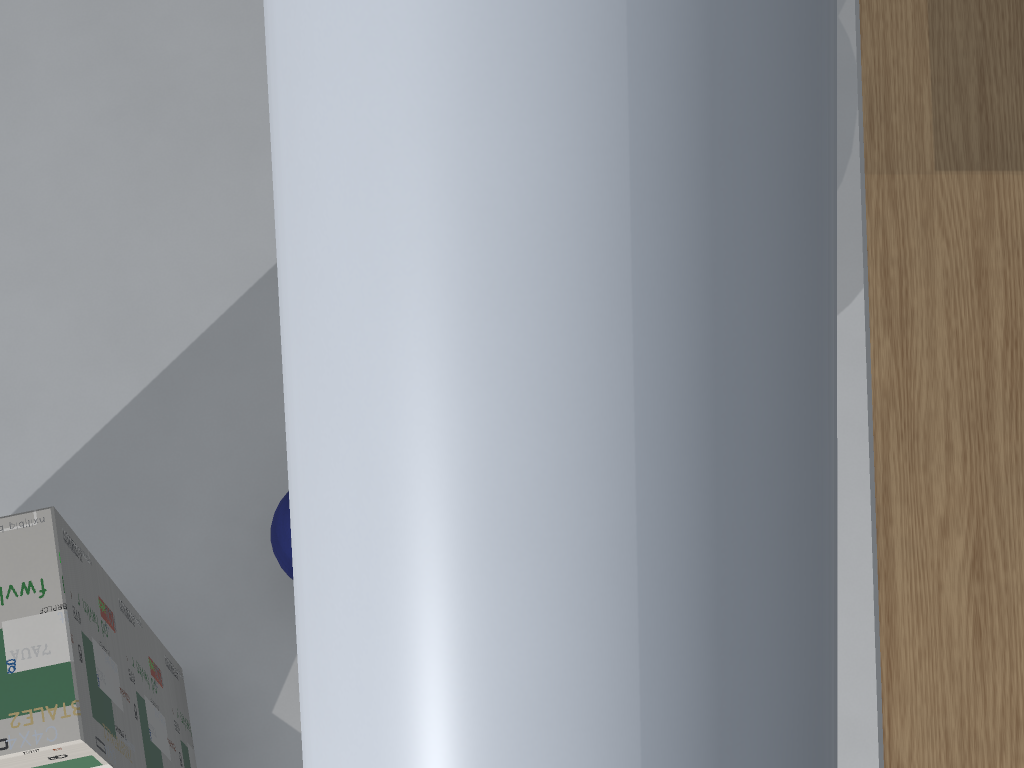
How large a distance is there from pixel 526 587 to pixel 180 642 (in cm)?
55.2

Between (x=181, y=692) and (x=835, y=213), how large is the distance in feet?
1.752

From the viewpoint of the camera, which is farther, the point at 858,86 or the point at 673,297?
the point at 858,86

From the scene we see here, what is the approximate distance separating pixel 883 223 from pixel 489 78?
132.3cm

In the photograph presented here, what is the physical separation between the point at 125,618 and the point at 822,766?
0.436 m

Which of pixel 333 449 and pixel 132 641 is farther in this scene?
pixel 132 641

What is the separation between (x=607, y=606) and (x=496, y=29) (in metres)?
0.075

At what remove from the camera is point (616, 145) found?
0.277 meters

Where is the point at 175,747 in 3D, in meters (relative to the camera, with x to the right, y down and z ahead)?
(-0.116, 0.125, 0.765)

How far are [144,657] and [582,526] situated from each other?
1.561ft

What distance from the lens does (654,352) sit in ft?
0.930

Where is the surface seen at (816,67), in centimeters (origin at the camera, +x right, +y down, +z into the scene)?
(4.0, -4.2, 29.4)

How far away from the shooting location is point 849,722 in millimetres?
800

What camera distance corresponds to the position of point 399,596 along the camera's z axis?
0.969ft

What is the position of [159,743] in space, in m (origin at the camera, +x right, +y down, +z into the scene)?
(-0.116, 0.118, 0.733)

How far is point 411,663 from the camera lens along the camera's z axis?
297 mm

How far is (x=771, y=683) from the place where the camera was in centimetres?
30.2

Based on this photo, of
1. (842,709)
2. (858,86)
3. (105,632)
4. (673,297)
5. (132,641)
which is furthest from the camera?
(858,86)

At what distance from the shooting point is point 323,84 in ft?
0.949

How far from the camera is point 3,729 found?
0.610 m

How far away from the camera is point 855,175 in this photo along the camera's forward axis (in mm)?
876

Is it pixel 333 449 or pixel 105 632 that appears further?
pixel 105 632

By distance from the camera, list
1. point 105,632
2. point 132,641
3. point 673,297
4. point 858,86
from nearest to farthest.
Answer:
point 673,297 < point 105,632 < point 132,641 < point 858,86
